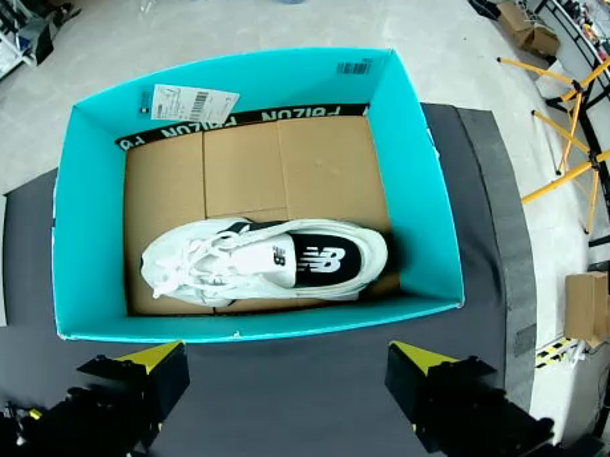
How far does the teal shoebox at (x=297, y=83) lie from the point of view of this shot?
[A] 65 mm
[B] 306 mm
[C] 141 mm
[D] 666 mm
B
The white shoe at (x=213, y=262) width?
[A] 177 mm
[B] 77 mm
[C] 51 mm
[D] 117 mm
B
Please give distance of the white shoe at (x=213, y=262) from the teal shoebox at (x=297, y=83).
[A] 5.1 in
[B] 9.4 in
B
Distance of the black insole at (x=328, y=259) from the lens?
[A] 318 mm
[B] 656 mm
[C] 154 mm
A
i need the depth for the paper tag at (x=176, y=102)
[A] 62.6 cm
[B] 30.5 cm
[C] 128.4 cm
B
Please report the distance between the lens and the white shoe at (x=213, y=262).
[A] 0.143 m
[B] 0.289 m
B
